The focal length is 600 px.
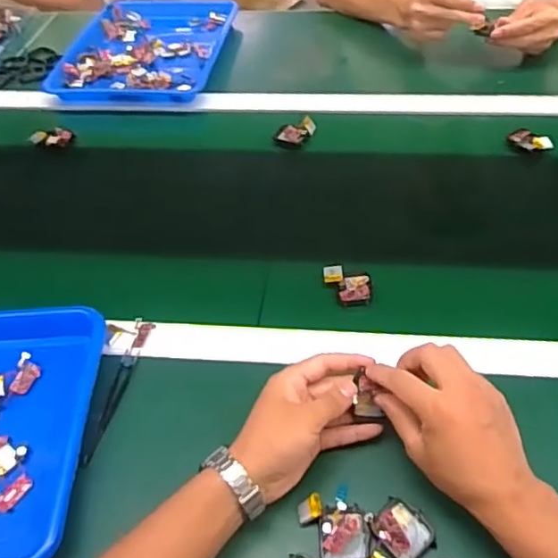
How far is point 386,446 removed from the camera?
50.4 cm

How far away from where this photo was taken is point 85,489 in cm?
51.7

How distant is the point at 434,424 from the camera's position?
416 mm

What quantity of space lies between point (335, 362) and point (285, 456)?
88 mm

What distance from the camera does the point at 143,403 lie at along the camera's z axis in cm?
56.7

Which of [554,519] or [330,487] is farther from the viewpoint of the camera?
[330,487]

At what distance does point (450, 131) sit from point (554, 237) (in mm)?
276

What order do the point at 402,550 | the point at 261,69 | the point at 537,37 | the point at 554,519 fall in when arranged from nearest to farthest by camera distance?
the point at 554,519 → the point at 402,550 → the point at 537,37 → the point at 261,69

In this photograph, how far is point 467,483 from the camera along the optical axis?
413mm

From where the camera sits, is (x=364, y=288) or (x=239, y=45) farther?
(x=239, y=45)

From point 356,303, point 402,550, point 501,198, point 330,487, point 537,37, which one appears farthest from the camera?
point 501,198

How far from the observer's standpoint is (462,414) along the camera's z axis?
414 mm

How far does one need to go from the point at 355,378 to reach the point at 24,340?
1.094 ft

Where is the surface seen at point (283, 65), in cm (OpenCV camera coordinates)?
(0.9, -35.9, 101.2)

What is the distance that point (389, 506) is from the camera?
1.514 ft

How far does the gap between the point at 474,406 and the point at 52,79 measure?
78.9cm

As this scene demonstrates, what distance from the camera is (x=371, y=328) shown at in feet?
1.977

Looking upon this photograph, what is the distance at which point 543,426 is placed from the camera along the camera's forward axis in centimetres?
49.5

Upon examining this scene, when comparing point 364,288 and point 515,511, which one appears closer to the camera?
point 515,511

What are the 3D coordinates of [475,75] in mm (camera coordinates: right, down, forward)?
(310, -321, 928)

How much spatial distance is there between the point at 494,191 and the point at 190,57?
0.603 metres

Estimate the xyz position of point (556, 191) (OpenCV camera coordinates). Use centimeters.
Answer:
(49.2, -15.5, 103.4)

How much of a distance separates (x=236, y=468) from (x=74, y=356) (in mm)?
214
